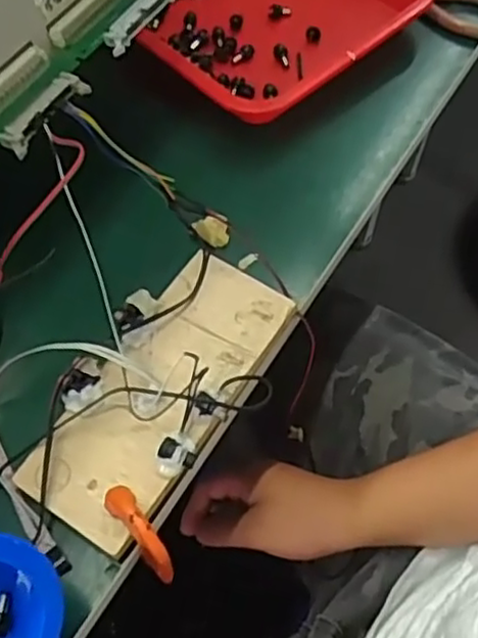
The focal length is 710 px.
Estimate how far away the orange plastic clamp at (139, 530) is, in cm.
40.2
